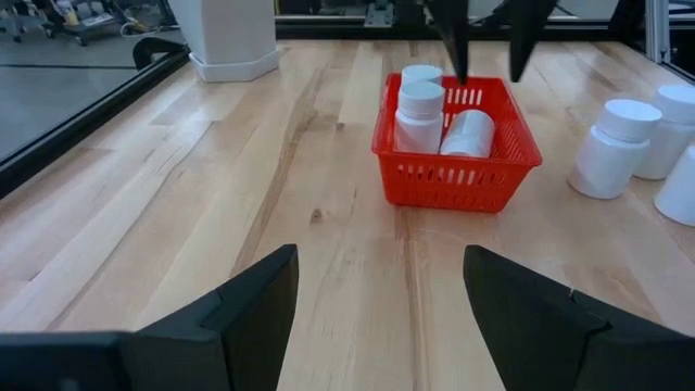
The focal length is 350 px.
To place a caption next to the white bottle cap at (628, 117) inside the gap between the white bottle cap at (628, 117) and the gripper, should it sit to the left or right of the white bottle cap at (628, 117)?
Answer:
left
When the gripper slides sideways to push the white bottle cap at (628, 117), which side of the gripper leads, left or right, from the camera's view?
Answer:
right
